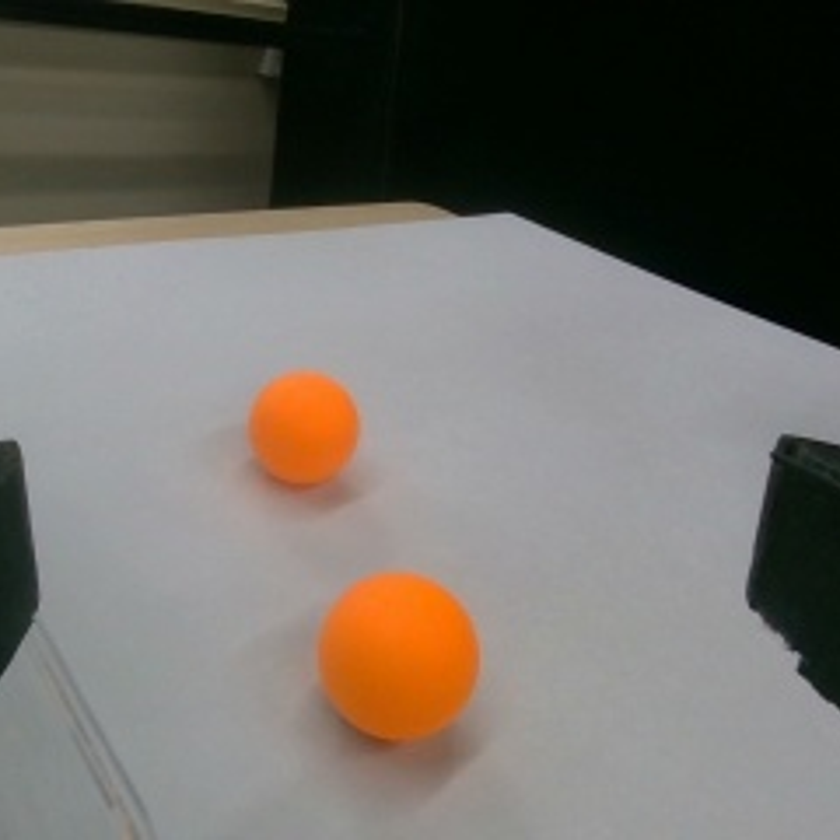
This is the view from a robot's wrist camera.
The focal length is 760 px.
1. the orange ball seen at <400, 642>, width
[inches] Reply in plain English.
A grasp on the orange ball seen at <400, 642> requires a jaw opening of about 1.5 in.
2. i need the depth for the orange ball seen at <400, 642>
[inches] Reply in plain English.
The orange ball seen at <400, 642> appears at a camera distance of 6.9 in.
